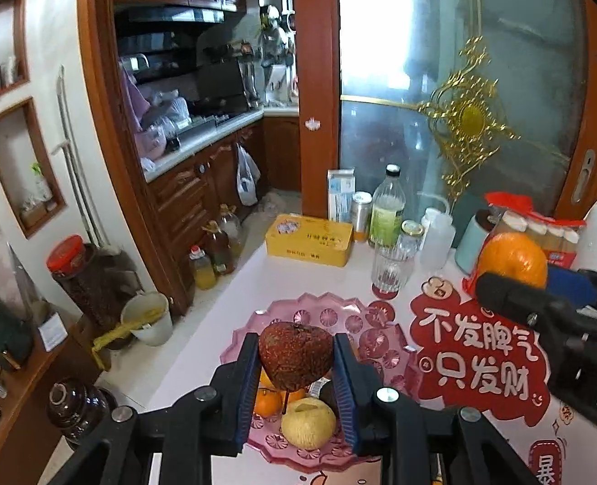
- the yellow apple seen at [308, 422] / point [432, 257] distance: 452mm
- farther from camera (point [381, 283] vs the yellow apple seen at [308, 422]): point [381, 283]
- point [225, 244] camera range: 1587mm
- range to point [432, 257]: 570mm
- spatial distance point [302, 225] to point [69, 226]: 1198mm
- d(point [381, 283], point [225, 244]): 1209mm
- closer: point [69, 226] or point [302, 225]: point [302, 225]
